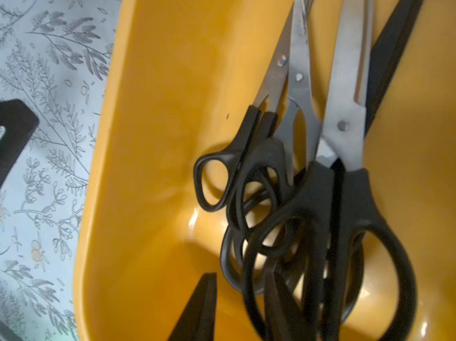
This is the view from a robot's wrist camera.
Query: The scissors located at <343, 147> sits on which side of the fingers, left or right?
Result: Right.
Query: How much does the wrist need to advance for the fingertips to be even with the storage box located at <162, 89> in inches?
Result: 1.4 inches.
Query: Advance the TCP 2 inches along its approach direction: would it remain short of the scissors located at <343, 147>?
Result: No.
Query: From the wrist camera, does the storage box located at <162, 89> show up left or right of the gripper?
Result: Left.
